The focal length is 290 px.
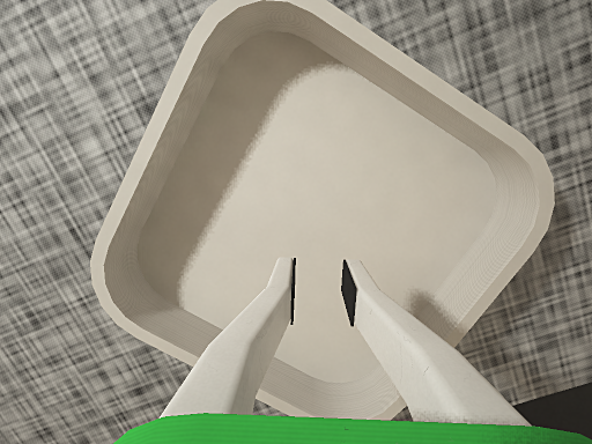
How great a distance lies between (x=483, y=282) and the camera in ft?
0.523

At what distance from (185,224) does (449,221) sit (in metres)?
0.166

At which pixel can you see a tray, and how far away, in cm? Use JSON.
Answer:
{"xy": [319, 190], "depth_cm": 17.8}

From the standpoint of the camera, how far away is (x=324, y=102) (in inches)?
6.56

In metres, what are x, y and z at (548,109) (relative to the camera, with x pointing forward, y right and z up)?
(0.168, 0.147, 0.066)

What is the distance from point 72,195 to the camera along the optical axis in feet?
0.604

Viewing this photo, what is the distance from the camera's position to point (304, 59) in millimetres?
162

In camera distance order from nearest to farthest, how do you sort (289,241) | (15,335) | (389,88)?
1. (389,88)
2. (289,241)
3. (15,335)

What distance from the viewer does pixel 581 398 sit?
1027 mm

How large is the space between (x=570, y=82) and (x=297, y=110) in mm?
156

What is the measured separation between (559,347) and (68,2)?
0.376 meters

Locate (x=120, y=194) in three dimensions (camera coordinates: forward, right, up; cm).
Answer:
(14.7, -8.9, 1.4)

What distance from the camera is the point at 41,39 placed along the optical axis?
165 mm

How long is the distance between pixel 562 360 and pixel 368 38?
250 millimetres

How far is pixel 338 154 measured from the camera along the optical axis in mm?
173

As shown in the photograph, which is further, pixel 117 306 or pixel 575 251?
pixel 575 251

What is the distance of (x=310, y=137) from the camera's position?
171mm

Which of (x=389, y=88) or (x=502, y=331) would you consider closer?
(x=389, y=88)
